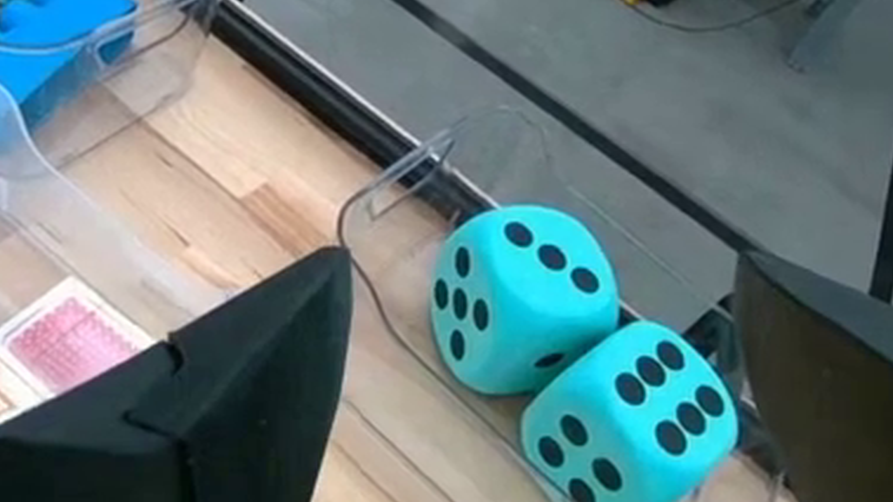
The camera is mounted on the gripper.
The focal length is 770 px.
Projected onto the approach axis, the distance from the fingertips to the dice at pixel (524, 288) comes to 25.0 cm.
